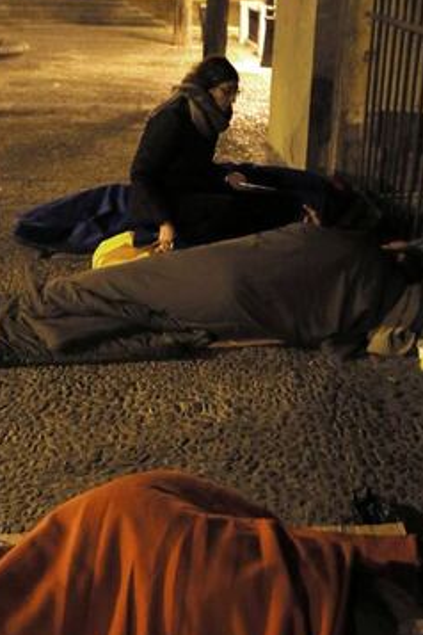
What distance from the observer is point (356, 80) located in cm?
547

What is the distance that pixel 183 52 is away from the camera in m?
16.1

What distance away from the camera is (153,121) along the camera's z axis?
4.52 m

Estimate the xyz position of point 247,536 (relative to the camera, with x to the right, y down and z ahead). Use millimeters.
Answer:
(64, 390, 1406)

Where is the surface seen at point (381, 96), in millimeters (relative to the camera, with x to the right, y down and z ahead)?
(1086, -1399, 5207)

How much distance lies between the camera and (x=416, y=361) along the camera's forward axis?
365 centimetres

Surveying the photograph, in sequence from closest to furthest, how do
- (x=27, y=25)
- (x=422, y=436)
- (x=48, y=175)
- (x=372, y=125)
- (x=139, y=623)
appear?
(x=139, y=623)
(x=422, y=436)
(x=372, y=125)
(x=48, y=175)
(x=27, y=25)

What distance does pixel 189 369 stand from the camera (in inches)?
142

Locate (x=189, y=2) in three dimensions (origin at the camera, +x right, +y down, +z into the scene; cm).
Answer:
(-42, -628, 1681)

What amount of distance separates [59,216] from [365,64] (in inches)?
87.8

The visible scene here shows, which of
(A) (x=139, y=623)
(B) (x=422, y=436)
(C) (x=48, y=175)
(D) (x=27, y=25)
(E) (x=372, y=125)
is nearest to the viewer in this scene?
(A) (x=139, y=623)

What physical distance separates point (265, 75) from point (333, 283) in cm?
1006

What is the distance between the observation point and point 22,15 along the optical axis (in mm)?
21330

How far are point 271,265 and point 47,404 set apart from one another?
3.87 ft

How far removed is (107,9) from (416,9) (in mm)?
19119

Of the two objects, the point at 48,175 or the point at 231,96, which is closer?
the point at 231,96

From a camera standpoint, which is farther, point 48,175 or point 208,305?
point 48,175

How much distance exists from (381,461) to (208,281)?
1244 mm

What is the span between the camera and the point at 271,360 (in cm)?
366

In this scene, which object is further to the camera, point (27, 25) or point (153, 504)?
point (27, 25)

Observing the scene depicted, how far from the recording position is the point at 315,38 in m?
5.57

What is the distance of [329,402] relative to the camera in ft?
10.8

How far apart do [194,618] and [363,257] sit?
2607 millimetres
